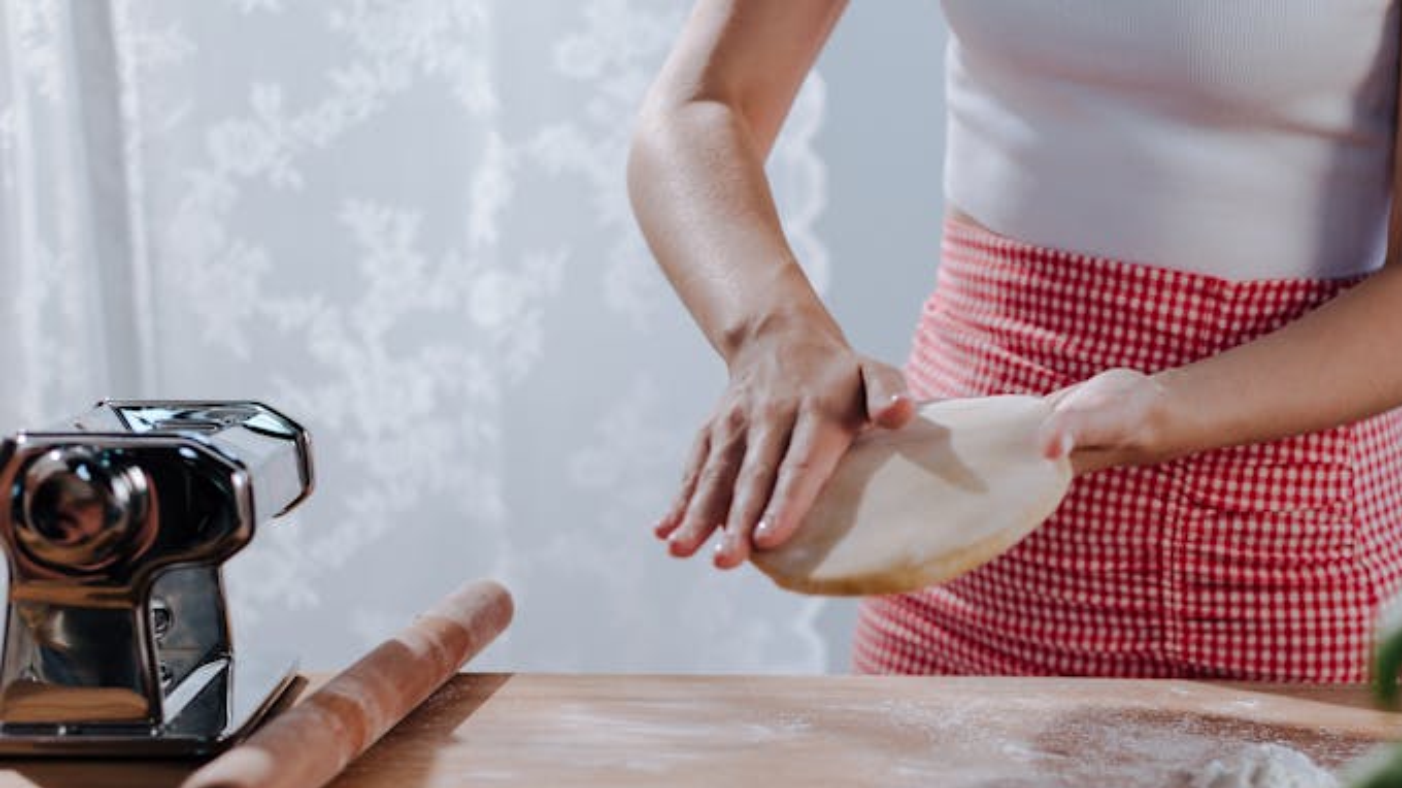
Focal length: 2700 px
Quick one: the flattened dough disc at (926, 502) nearer the lens than the spot at pixel (1108, 170)? Format: JSON
Answer:
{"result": true}
What is the depth value of the wooden rolling pin at (332, 725)? [m] Format: JSON
Answer:
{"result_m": 1.58}
How far does the camera sit from the pile of flour at (1264, 782)? [m] Format: JSON
Answer:
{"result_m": 1.54}
Figure out whether the spot at pixel (44, 506) or the spot at pixel (1025, 7) is nearer the camera. Format: JSON
Answer:
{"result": "spot at pixel (44, 506)"}
I'd like the distance from the camera to the spot at pixel (965, 512). [m] Format: JSON
Answer:
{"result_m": 1.64}
If you stretched a string from the spot at pixel (1108, 170) straight to the pile of flour at (1264, 782), how long would it be? [m] Format: JSON
Answer:
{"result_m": 0.62}
distance the flattened dough disc at (926, 502) and the wooden rolling pin at (332, 725)
[m] Format: JSON
Answer:
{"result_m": 0.38}
